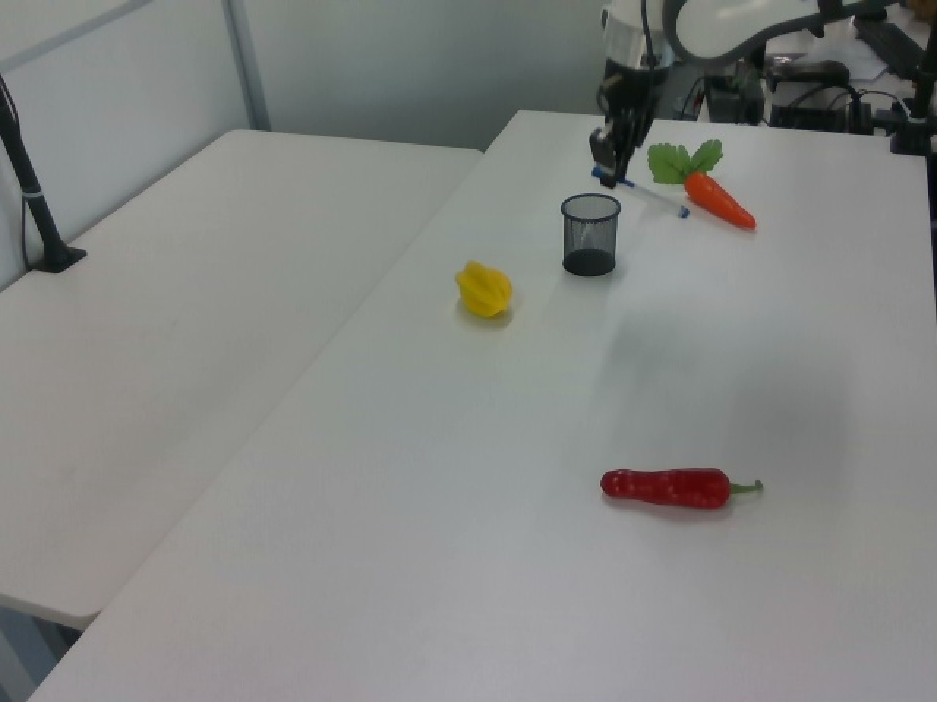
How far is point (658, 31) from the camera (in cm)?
100.4
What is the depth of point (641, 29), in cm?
100.4
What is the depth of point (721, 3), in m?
0.871
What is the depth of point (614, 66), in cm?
106.2
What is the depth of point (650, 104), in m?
1.080
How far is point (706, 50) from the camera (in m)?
0.901
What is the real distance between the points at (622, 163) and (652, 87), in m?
0.134
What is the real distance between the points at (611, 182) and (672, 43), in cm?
26.8
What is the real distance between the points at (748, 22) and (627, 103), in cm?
21.8
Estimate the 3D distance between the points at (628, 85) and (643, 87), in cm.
1.7
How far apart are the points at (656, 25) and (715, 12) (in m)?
0.133
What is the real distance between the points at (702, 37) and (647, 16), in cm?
12.3
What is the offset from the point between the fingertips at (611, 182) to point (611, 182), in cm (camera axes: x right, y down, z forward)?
-0.3, 0.4, -2.0
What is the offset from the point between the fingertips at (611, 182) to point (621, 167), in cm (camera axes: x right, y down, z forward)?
1.2, -1.7, -1.1
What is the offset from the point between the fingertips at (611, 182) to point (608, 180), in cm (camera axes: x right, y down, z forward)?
-0.8, 0.3, -2.6
